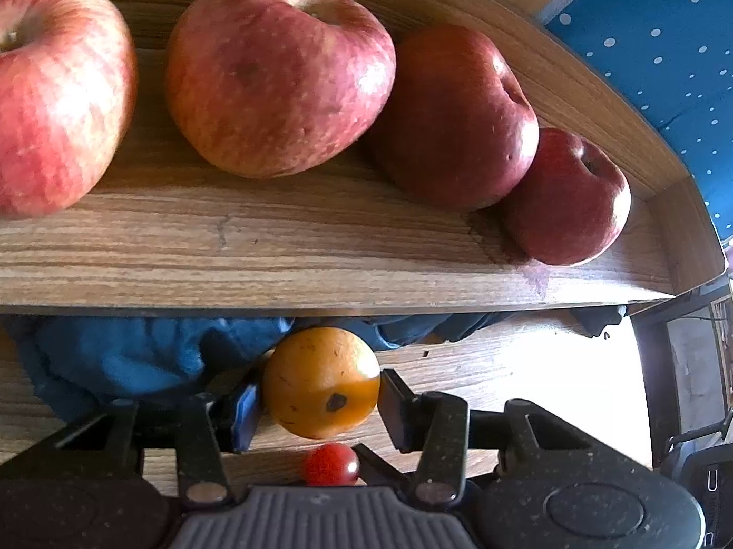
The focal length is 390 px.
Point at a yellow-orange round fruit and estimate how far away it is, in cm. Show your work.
Pixel: (321, 374)
Edges: (262, 382), (379, 382)
Size in pixels = 379 - 262 = 117 px
Real size ≈ 4.1 cm
Depth = focal length * real size / size in pixels = 390 * 4.1 / 117 = 13.7 cm
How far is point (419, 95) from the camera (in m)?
0.109
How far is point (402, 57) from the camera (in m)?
0.109
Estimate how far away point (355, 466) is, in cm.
14.7
